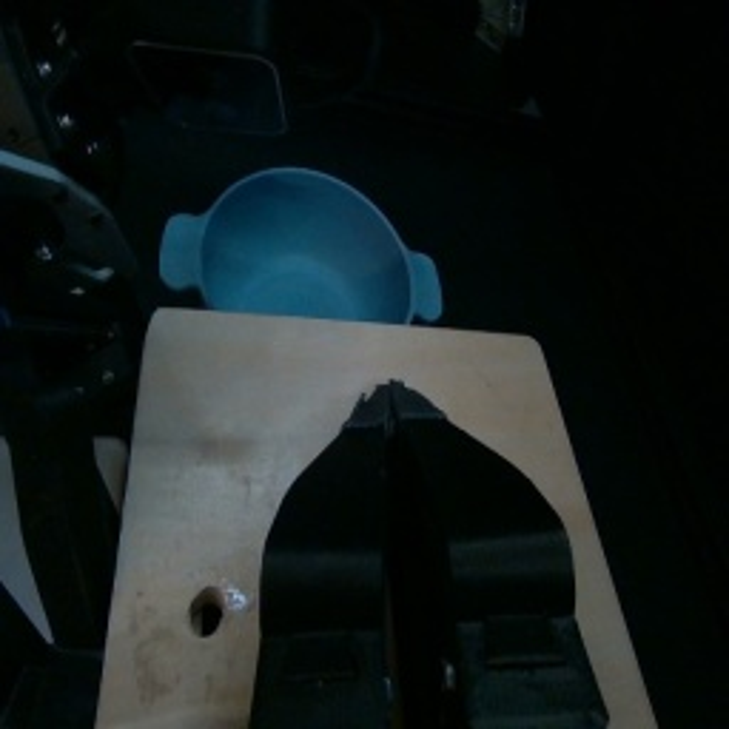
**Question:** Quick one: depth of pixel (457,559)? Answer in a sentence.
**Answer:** The picture puts pixel (457,559) at a depth of 72 mm.

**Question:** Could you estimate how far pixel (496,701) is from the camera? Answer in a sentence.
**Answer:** The distance between the camera and pixel (496,701) comes out to 64 mm.

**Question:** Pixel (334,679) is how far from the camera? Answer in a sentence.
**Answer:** Pixel (334,679) is at a depth of 67 mm.

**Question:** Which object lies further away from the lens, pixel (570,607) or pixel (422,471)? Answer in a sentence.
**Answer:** Of pixel (570,607) and pixel (422,471), the one sitting further away is pixel (422,471).

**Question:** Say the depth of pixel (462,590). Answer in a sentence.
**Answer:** The distance between the camera and pixel (462,590) comes out to 71 mm.

